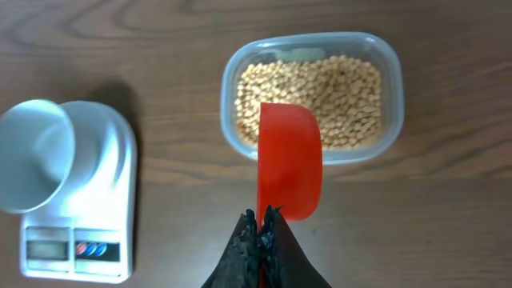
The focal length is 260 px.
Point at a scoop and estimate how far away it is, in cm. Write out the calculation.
Pixel: (286, 169)
Edge pixels: (257, 165), (321, 167)
Apparent size = √((321 - 257)² + (167 - 165)²) = 64 px
Physical size ≈ 2.7 cm
Depth = focal length · physical size / apparent size = 260 · 2.7 / 64 = 11.0 cm
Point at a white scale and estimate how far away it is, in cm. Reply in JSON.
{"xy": [77, 230], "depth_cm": 31.8}
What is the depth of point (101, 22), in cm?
39.0
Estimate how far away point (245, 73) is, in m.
0.267
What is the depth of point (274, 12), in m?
0.335
